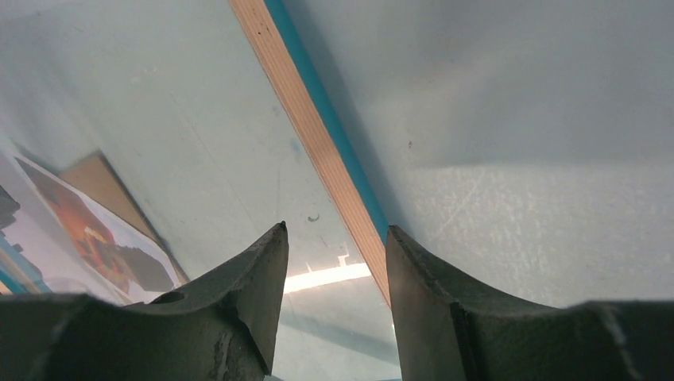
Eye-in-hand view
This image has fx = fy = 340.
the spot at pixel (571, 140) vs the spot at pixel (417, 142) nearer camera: the spot at pixel (571, 140)
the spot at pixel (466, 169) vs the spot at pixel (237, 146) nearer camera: the spot at pixel (466, 169)
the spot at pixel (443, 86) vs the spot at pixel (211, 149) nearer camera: the spot at pixel (443, 86)
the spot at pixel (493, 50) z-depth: 4.7 inches
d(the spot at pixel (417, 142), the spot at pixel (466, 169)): 1.0 inches
